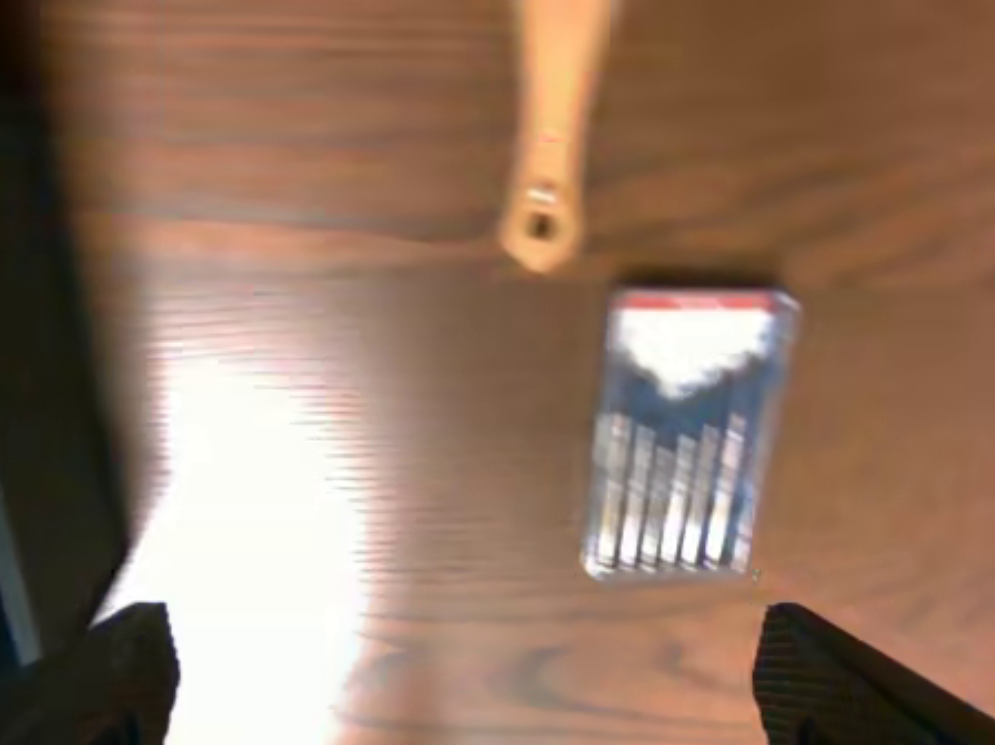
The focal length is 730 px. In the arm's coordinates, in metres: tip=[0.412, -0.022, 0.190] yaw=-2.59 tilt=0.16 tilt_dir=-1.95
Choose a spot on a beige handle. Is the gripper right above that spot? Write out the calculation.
Beige handle: pixel (564, 96)
Where the gripper would land: (398, 320)
Gap right in the image: about 0.056 m
Gap up in the image: about 0.080 m
Image right, in the arm's axes = (cos(yaw), sin(yaw)) = (cos(-2.59), sin(-2.59)) = (-0.852, -0.524)
Image up, in the arm's axes = (-sin(yaw), cos(yaw)) = (0.524, -0.852)
Move = gap right * image right + gap up * image up = 0.056 * (-0.852, -0.524) + 0.080 * (0.524, -0.852) = (-0.006, -0.098) m
Target = tip + move = (0.412, -0.022) + (-0.006, -0.098) = (0.406, -0.120) m
Length of the move = sqrt((-0.006)^2 + (-0.098)^2) = 0.098 m
Lined up (within 0.02 m)? 0.098 >= 0.02, so no
